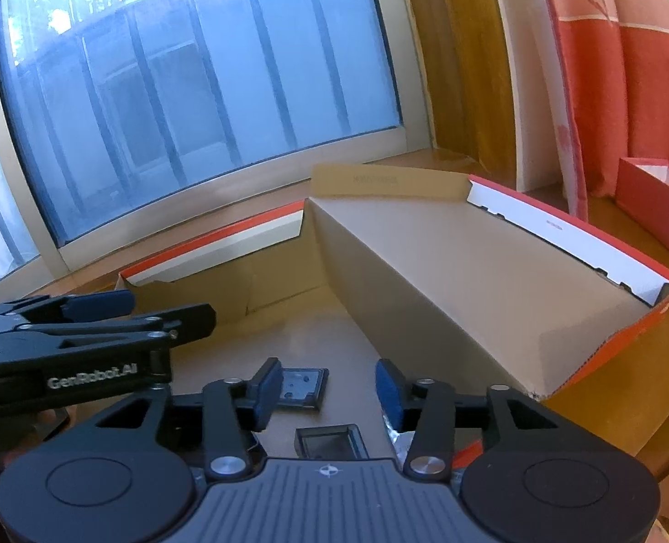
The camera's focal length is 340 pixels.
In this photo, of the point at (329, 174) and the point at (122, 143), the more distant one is the point at (122, 143).
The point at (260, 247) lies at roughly 389 millimetres from the camera.
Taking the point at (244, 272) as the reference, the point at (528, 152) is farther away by 107 millimetres.
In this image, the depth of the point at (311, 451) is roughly 232 millimetres.
